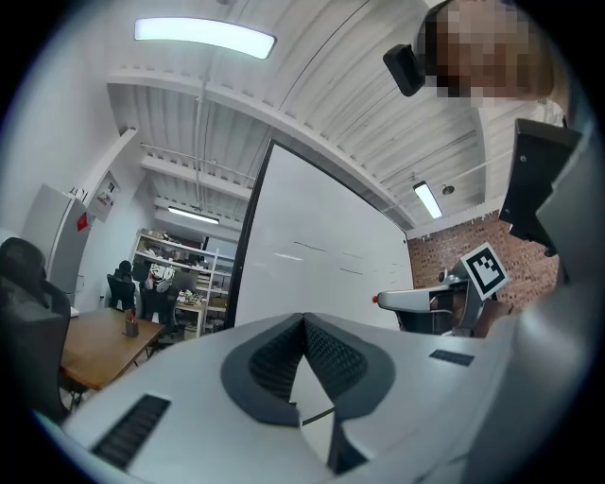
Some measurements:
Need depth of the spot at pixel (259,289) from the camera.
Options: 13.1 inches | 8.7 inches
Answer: 13.1 inches
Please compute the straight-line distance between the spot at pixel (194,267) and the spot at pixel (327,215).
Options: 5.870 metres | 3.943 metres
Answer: 3.943 metres
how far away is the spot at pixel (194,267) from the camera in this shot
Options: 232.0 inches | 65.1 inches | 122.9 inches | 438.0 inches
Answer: 122.9 inches
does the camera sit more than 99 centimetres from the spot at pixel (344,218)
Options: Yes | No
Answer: No
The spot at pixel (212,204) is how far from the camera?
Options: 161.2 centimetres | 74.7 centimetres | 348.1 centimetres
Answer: 348.1 centimetres
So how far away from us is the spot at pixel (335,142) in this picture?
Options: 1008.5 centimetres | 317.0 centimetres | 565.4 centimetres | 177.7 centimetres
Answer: 177.7 centimetres
